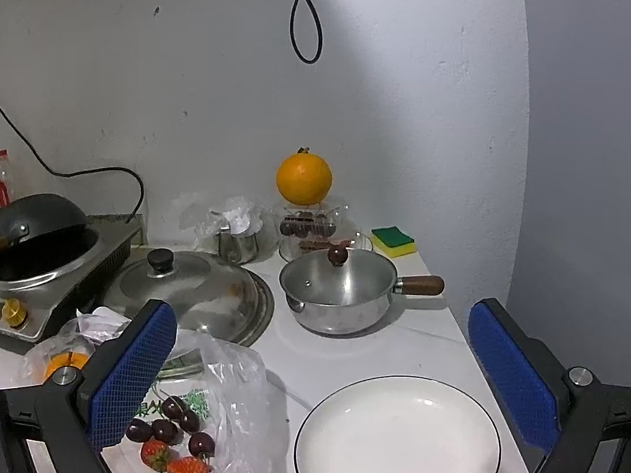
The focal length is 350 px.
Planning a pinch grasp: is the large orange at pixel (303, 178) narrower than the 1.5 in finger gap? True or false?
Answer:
false
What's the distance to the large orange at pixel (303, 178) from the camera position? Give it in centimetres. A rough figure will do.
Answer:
~58 cm
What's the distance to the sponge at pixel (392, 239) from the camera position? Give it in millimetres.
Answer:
~703 mm
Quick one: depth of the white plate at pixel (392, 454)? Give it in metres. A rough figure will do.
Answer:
~0.26 m
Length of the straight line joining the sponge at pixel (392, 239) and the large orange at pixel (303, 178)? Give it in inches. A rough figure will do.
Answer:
~10 in
